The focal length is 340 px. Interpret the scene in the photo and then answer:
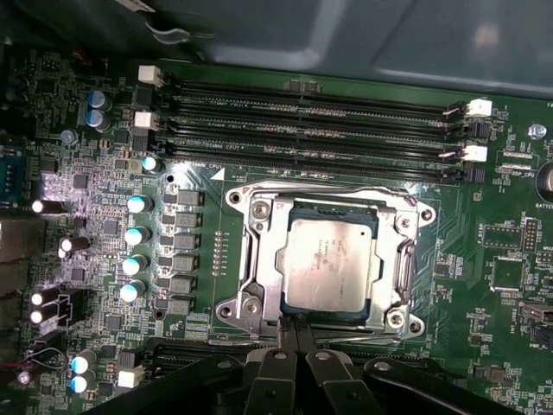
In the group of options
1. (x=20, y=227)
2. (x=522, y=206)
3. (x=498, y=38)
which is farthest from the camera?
(x=522, y=206)

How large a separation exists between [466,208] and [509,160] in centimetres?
3.3

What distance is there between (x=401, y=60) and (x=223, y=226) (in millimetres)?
109

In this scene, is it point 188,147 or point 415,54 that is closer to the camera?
point 415,54

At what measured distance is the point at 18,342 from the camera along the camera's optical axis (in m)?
0.165

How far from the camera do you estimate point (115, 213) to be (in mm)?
165

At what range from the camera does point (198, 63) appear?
16.4cm

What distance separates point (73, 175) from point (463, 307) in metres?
0.202

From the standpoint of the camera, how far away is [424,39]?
0.128 meters

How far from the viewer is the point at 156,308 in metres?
0.167

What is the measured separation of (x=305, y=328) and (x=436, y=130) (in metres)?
0.112

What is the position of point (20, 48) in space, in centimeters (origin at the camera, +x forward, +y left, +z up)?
(16.2, 12.2, 7.9)

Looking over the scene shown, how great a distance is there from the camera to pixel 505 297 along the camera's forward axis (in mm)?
171

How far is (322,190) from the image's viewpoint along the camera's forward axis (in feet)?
0.537

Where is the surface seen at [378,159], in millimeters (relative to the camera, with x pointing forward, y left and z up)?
(166, -50, 26)

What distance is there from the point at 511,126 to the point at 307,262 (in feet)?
0.403

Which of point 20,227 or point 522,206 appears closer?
point 20,227

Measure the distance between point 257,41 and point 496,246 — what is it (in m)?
0.152

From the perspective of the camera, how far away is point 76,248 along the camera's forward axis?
0.156 metres

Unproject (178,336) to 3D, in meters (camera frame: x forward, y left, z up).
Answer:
(0.167, 0.047, -0.060)

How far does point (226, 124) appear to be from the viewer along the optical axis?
16.5 cm

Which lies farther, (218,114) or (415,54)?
(218,114)

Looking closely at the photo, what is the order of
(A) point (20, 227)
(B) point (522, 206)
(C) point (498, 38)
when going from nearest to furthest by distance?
(C) point (498, 38) < (A) point (20, 227) < (B) point (522, 206)
